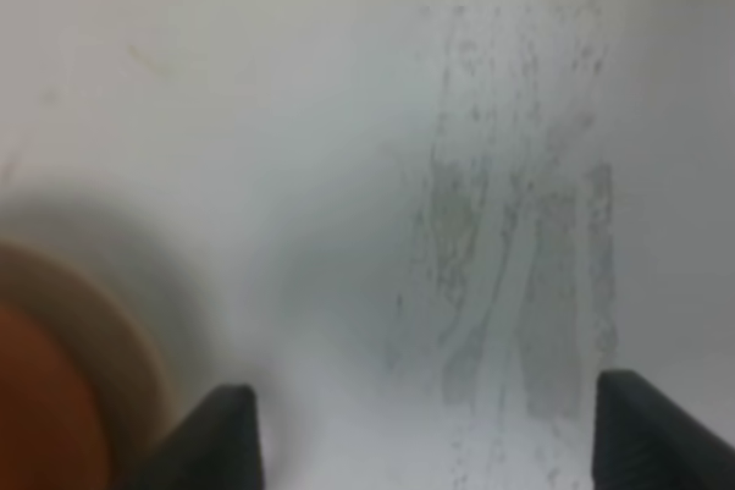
Q: What's the hand-relative offset to the spot seen at (x=31, y=417)? In metres, please. Format: JSON Use signs: + is left and up and forward.
A: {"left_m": 0.078, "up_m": -0.026, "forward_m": 0.035}
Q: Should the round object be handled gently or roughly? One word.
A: Gently
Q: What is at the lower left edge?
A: It is a blurry, round, orange-brown object with a tan rim, only partly in view.
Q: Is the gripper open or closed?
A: The gripper is open.
